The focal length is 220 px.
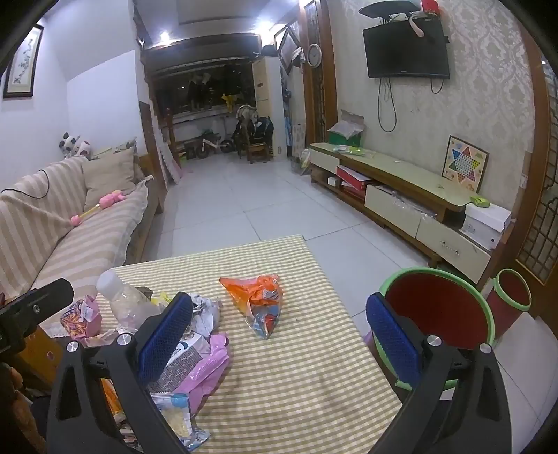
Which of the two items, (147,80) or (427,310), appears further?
(147,80)

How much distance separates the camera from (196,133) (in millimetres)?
4010

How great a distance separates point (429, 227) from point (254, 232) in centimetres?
110.4

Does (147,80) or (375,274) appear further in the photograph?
(147,80)

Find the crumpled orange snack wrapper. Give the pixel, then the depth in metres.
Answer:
(262, 300), 0.311 metres

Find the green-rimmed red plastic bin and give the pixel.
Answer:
(439, 307)

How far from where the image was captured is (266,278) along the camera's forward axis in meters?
0.38

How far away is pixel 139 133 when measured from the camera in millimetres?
1516

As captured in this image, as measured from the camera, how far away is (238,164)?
316.1 cm

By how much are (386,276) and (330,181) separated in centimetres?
108.6

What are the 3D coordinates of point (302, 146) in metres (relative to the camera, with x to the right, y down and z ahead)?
(0.321, -1.249, 2.840)

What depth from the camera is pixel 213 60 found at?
9.275ft

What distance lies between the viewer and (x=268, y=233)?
4.681 feet

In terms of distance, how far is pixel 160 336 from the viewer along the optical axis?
6.8 centimetres

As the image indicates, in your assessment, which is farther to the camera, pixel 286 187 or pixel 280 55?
pixel 280 55

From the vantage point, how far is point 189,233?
1498mm

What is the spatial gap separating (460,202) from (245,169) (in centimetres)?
258.5

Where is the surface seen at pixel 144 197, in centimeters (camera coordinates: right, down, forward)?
(-95.0, -26.1, 127.9)

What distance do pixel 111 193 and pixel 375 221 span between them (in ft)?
6.25
